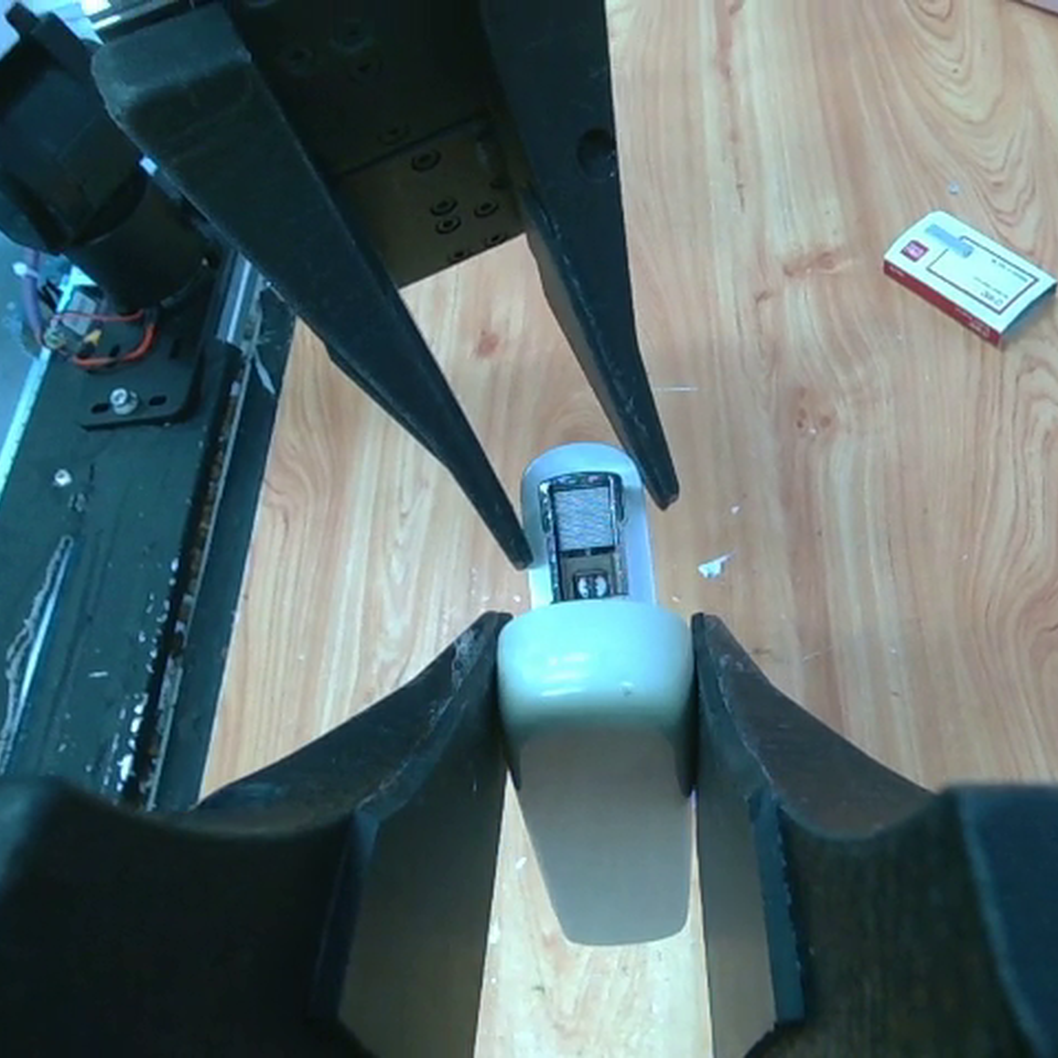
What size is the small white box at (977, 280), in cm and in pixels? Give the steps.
Physical size ≈ 7.0 cm
Opposite edges: (907, 234), (1030, 315)
Apparent size = √((1030 - 907)² + (315 - 234)²) = 147 px
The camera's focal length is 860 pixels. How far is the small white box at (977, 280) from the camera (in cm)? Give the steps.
Distance = focal length × physical size / apparent size = 860 × 7.0 / 147 = 41.0 cm
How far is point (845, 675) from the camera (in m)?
0.336
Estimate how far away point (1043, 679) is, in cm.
32.1
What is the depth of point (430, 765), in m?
0.084
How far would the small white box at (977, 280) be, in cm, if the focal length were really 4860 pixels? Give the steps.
Distance = focal length × physical size / apparent size = 4860 × 7.0 / 147 = 231.4 cm
